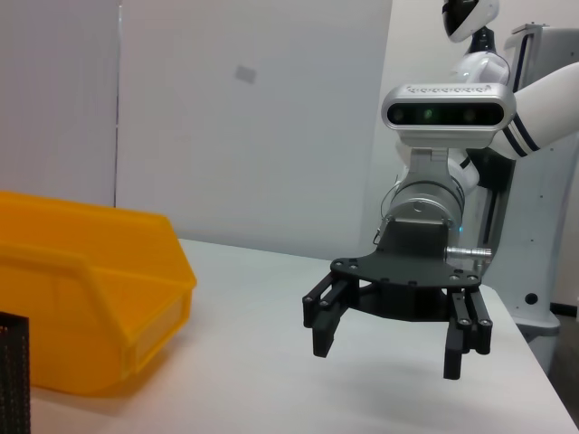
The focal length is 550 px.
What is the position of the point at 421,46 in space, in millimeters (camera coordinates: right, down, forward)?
(570, -718, 2303)

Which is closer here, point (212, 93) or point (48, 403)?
point (48, 403)

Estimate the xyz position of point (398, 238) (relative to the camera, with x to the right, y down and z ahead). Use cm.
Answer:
(8.6, 1.4, 41.3)

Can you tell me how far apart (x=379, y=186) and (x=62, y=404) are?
6.894 feet

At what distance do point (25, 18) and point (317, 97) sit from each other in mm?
401

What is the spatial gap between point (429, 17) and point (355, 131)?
1.640m

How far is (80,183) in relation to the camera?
2.607ft

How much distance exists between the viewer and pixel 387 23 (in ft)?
2.634

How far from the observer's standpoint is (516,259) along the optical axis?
5.132ft

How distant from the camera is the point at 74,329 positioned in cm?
41.0

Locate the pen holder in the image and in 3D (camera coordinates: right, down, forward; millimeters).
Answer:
(14, 371), at (-147, 83, 303)

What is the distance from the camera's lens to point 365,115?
83.1 centimetres

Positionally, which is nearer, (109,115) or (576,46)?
(109,115)

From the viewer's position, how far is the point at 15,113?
630 millimetres

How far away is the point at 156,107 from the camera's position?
86.4cm

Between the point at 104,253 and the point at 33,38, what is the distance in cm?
29.2

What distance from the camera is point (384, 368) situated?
1.743 ft

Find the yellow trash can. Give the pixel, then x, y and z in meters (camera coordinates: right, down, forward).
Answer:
(90, 299), at (-0.138, 0.058, 0.398)

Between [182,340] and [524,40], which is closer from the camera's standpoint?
[182,340]
